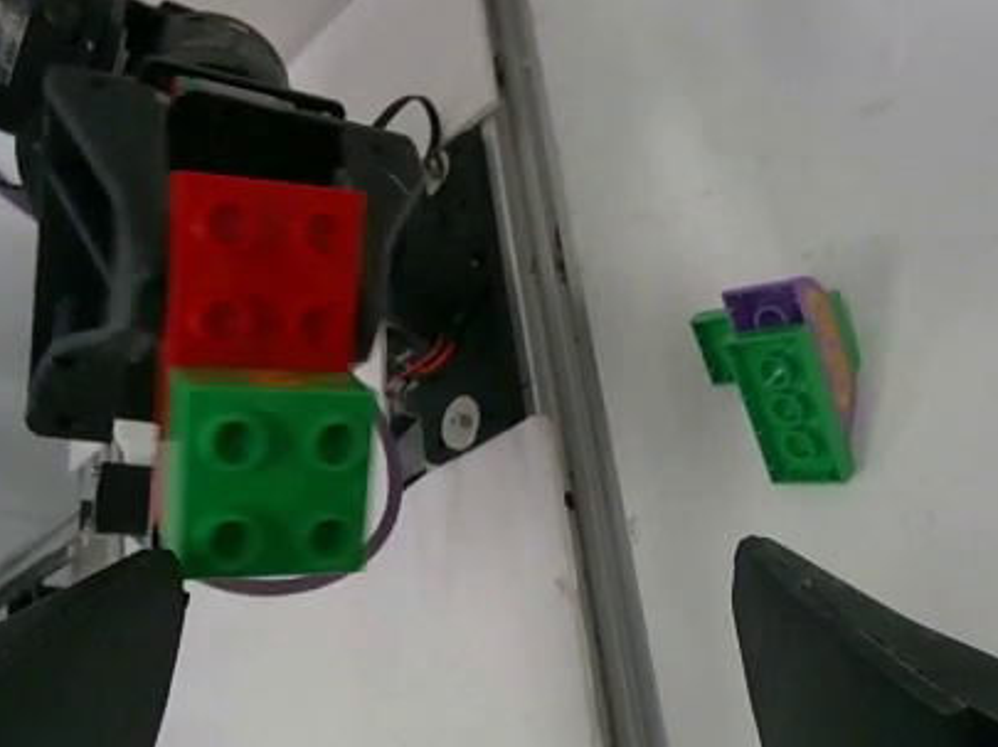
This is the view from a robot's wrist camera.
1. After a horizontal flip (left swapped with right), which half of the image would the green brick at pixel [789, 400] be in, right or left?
Left.
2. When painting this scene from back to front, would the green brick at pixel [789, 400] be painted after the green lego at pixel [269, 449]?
No.
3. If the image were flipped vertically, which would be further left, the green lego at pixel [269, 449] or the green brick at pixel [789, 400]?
The green lego.
